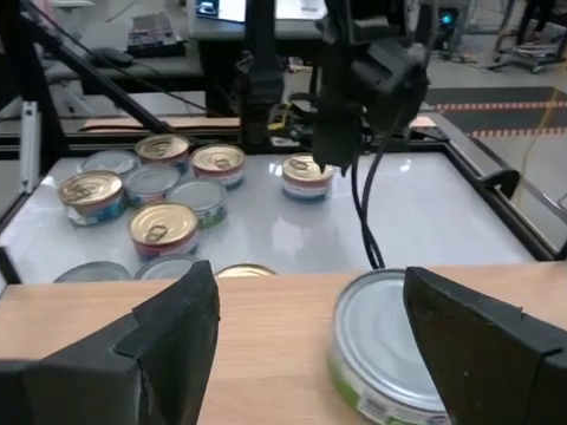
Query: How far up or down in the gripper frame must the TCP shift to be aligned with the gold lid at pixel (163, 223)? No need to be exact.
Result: 13 cm down.
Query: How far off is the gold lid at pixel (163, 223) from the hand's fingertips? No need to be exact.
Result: 41 cm.
